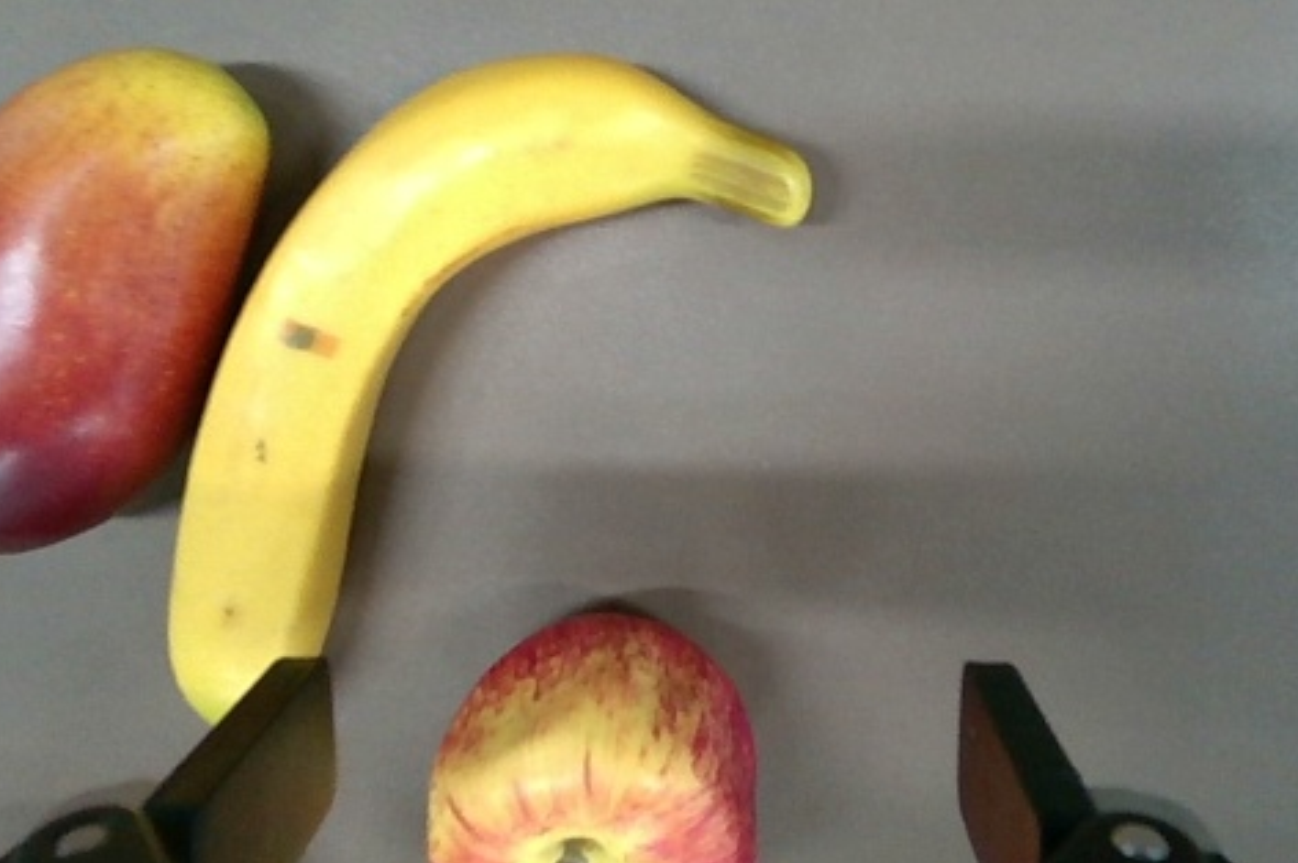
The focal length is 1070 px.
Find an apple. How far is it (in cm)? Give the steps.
Pixel: (592, 787)
Edges: (430, 788), (754, 788)
Size in pixels = 754 − 430 = 324 px
Physical size ≈ 6.5 cm
Depth = focal length × physical size / size in pixels = 1070 × 6.5 / 324 = 21.5 cm
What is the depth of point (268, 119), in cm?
25.7
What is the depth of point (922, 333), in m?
0.25
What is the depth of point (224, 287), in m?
0.23
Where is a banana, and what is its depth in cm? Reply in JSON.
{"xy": [375, 333], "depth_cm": 22.6}
